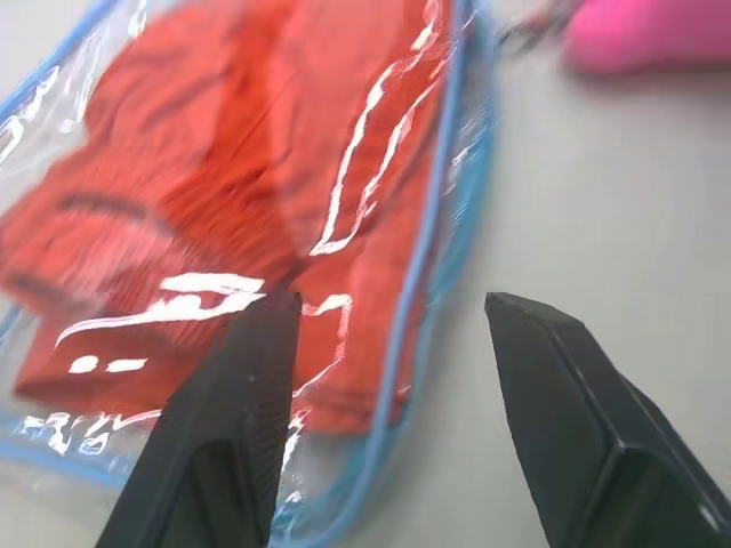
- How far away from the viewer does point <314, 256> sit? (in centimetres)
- Around 15.7 cm
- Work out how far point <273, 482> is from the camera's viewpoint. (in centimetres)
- Around 7.4 cm
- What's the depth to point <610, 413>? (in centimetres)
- Around 6.0 cm
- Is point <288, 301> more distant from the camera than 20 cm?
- No
